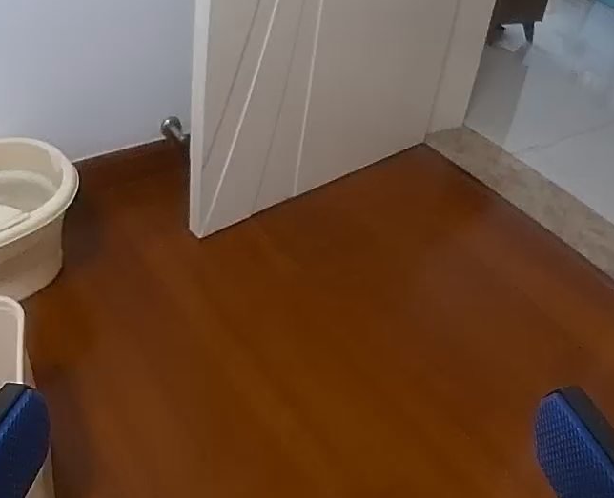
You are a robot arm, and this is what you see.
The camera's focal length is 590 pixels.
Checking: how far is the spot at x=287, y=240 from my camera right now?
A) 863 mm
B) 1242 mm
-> B)
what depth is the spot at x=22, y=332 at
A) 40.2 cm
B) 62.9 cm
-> B)
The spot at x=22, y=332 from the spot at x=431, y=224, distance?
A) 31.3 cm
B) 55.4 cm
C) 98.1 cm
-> C)
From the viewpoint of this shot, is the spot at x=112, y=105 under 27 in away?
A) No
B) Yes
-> A)
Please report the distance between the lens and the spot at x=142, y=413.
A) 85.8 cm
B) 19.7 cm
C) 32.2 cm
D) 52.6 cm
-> A)
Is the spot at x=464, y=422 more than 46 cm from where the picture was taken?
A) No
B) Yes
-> B)
